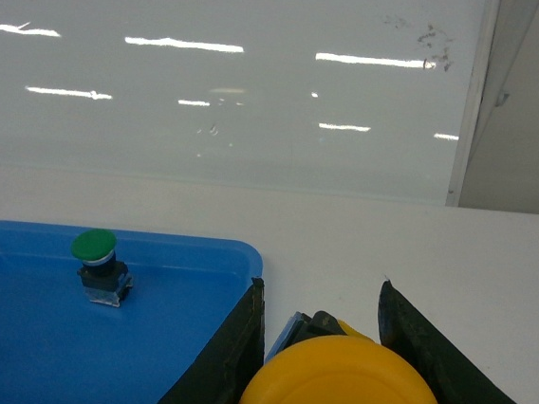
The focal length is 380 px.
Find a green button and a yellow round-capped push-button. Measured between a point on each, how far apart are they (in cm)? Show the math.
Green button: at (93, 245), depth ≈ 33.9 cm
Yellow round-capped push-button: at (329, 382), depth ≈ 6.5 cm
Difference across the image ≈ 17.9 cm
Depth difference = 33.9 − 6.5 = 27.4 cm
Straight-line distance = √(difference across the image² + depth difference²) = √(17.9² + 27.4²) = 32.7 cm
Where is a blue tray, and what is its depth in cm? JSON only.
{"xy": [65, 361], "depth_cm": 33.3}
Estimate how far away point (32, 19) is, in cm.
50.8
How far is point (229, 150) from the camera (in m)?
0.56
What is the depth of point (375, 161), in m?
0.56
